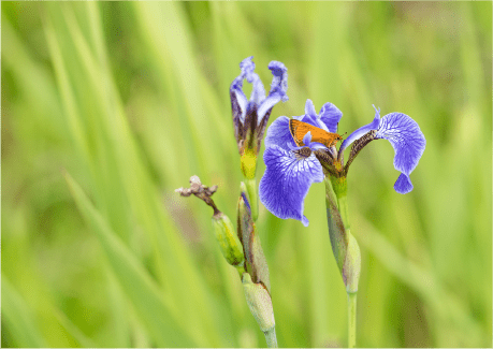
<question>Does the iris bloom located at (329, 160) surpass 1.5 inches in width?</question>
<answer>yes</answer>
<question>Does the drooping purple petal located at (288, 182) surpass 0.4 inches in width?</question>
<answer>yes</answer>
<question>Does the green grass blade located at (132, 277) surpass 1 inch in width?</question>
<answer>no</answer>
